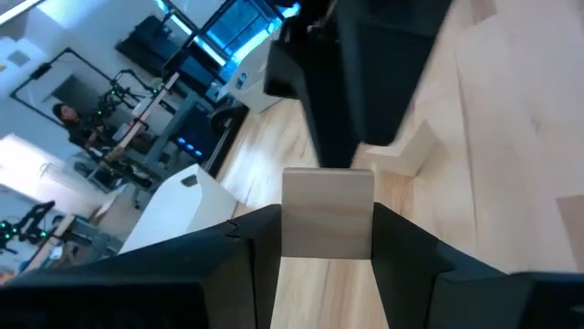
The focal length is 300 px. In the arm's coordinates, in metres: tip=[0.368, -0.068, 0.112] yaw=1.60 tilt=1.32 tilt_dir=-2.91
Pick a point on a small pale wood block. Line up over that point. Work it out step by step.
Small pale wood block: at (327, 195)
Going straight down, the gripper lands at: (322, 219)
Offset right in the image ≈ 0.010 m
Offset up in the image ≈ -0.003 m
Image right, in the arm's axes = (cos(yaw), sin(yaw)) = (cos(1.60), sin(1.60)) = (-0.029, 1.000)
Image up, in the arm's axes = (-sin(yaw), cos(yaw)) = (-1.000, -0.029)
Move = offset right × image right + offset up × image up = 0.010 × (-0.029, 1.000) + (-0.003) × (-1.000, -0.029) = (0.003, 0.010) m
New position = tip + move = (0.368, -0.068) + (0.003, 0.010) = (0.371, -0.058) m
Length of the move = √(0.003² + 0.010²) = 0.010 m
Already lined up (within 0.02 m)? 0.010 < 0.02, so yes
